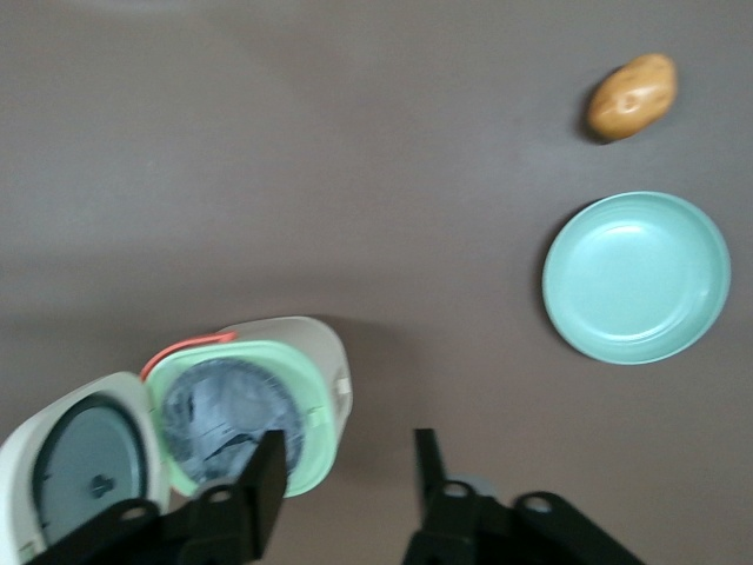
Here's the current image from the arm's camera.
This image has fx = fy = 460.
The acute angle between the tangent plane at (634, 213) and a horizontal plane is 14 deg.
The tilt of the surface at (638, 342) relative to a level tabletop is 16 deg.
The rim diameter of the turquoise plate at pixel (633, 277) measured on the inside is 19 centimetres.
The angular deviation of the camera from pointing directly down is 10 deg.
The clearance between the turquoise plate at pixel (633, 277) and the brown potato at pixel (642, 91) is 6 centimetres.
